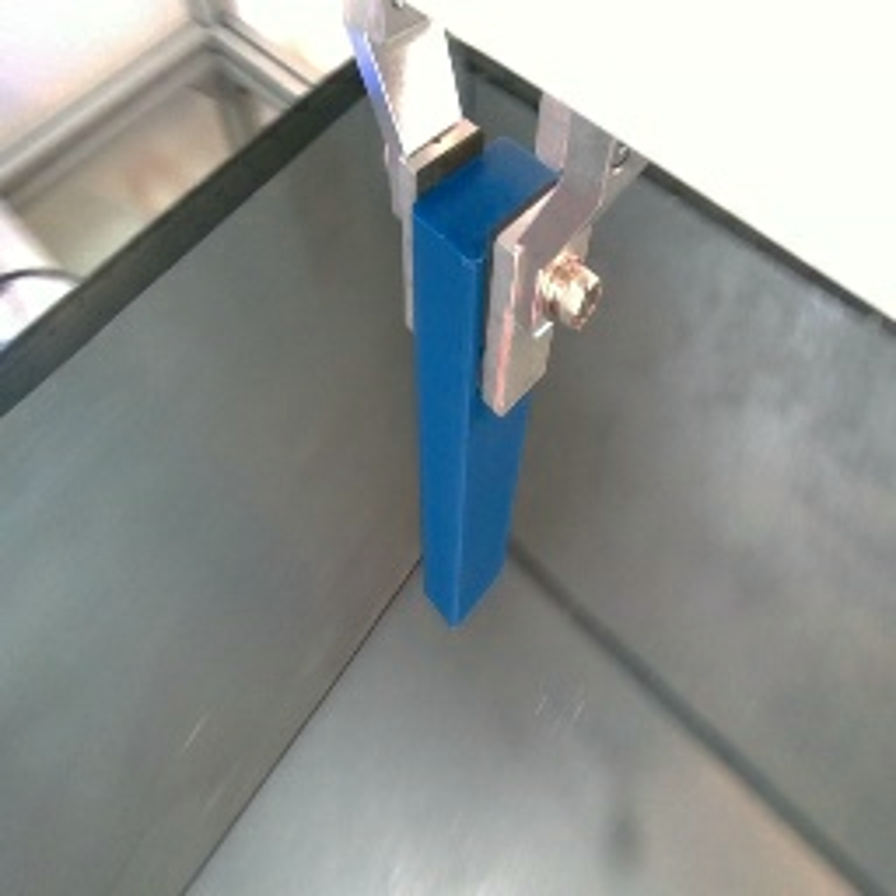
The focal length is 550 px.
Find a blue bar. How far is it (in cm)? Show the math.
Pixel: (470, 456)
Edge pixels: (437, 605), (490, 146)
Size in the image = √((490 − 437)² + (605 − 146)²) = 462 px
Actual size ≈ 15.0 cm
Depth = focal length × actual size ÷ size in the image = 550 × 15.0 ÷ 462 = 17.9 cm
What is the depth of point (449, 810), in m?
0.336
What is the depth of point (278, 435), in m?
0.326
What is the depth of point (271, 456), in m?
0.325
